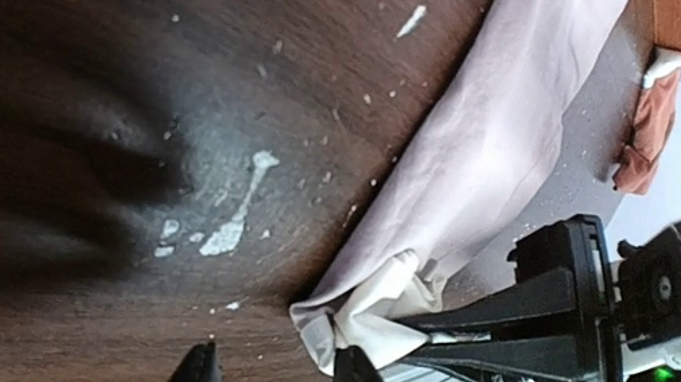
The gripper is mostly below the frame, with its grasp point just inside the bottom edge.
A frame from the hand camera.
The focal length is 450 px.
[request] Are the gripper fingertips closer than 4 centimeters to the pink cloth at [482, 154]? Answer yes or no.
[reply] No
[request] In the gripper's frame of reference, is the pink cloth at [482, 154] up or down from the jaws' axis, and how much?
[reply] Up: 2.1 centimeters
